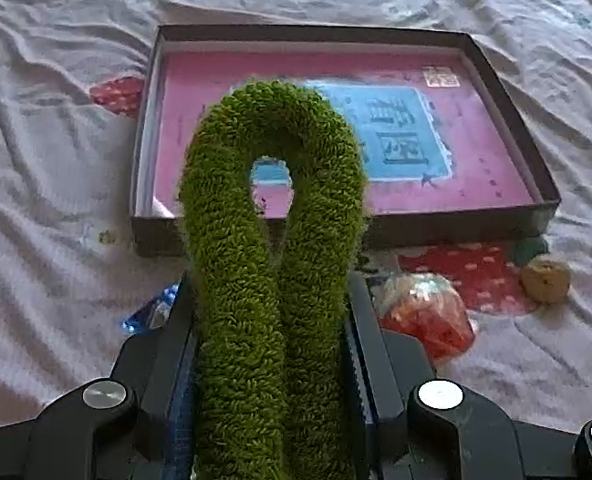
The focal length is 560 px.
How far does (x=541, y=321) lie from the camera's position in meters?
0.349

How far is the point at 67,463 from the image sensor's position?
69 millimetres

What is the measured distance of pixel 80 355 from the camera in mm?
307

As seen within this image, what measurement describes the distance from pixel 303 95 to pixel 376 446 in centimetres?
7.5

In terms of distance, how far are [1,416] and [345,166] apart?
0.840ft

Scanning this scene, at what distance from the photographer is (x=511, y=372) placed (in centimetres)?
31.9

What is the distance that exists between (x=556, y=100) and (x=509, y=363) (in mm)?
309

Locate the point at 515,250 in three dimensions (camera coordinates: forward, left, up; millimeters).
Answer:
(395, -162, -12)

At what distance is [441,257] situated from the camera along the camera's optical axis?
38.5 centimetres

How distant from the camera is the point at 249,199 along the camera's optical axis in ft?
0.373

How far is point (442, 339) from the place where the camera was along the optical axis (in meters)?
0.294

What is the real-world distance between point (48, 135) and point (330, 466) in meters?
0.404

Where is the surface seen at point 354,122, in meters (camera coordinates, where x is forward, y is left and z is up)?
(0.459, -0.049, 0.097)

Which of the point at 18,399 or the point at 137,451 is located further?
the point at 18,399

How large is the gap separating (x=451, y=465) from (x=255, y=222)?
2.37 inches

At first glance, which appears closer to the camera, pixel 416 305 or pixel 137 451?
pixel 137 451

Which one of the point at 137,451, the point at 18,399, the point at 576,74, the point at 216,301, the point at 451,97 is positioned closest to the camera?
the point at 137,451

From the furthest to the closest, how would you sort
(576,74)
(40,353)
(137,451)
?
(576,74), (40,353), (137,451)

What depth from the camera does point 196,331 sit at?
102 millimetres

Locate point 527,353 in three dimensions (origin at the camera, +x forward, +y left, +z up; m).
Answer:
(0.329, -0.144, -0.076)

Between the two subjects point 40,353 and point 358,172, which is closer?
point 358,172

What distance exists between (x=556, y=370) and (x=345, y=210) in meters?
0.272

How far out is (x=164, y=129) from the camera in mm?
432
